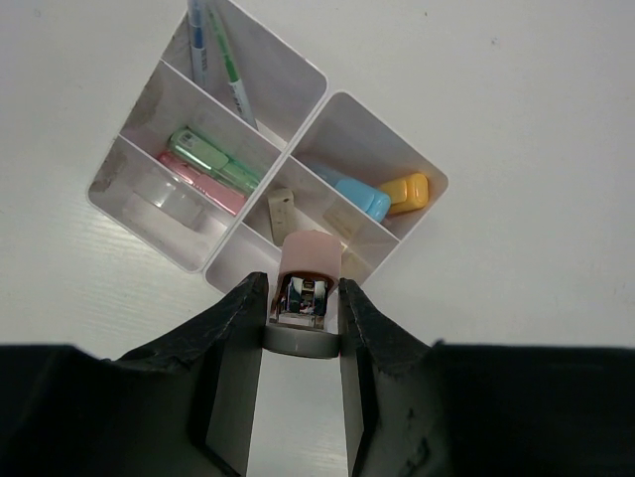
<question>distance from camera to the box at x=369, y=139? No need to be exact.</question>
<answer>Approximately 263 mm.</answer>
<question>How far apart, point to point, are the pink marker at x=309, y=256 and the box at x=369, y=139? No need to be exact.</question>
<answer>Approximately 154 mm.</answer>
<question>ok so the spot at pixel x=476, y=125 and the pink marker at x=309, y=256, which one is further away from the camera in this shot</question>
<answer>The spot at pixel x=476, y=125.</answer>
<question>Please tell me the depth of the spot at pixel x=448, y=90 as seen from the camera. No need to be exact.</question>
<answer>Approximately 402 mm.</answer>
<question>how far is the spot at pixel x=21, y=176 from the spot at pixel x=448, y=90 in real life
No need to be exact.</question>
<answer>Approximately 402 mm.</answer>
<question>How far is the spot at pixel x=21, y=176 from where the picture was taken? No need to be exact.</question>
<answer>Approximately 315 mm.</answer>
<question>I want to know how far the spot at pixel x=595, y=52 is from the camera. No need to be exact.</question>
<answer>Approximately 445 mm.</answer>
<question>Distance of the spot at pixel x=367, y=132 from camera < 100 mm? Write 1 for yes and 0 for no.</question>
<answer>0</answer>
